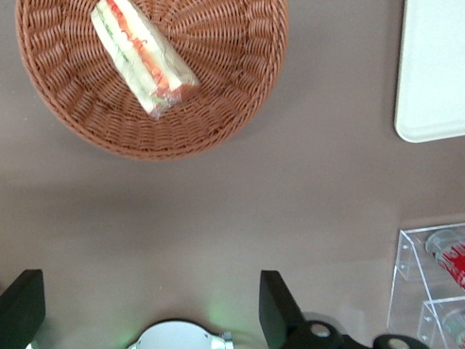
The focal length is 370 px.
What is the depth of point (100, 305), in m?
0.656
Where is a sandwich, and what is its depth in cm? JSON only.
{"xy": [157, 75], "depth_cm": 35.7}
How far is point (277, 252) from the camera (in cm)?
60.2
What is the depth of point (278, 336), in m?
0.118
